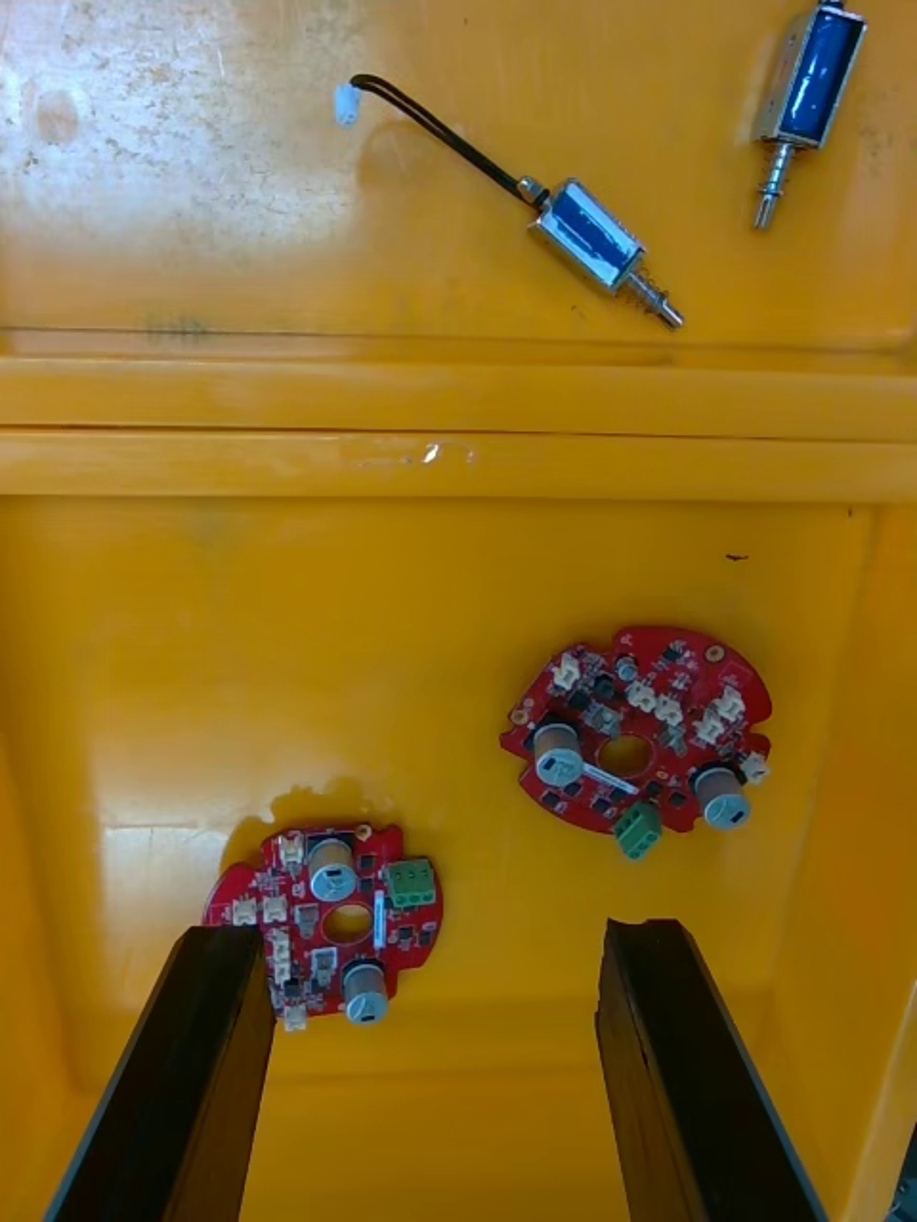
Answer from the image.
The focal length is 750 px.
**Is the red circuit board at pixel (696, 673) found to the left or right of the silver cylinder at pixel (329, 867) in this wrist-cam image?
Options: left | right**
right

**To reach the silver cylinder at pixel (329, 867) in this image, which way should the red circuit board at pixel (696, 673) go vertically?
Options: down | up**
down

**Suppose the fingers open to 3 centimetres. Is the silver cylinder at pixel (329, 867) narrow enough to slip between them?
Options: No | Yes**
Yes

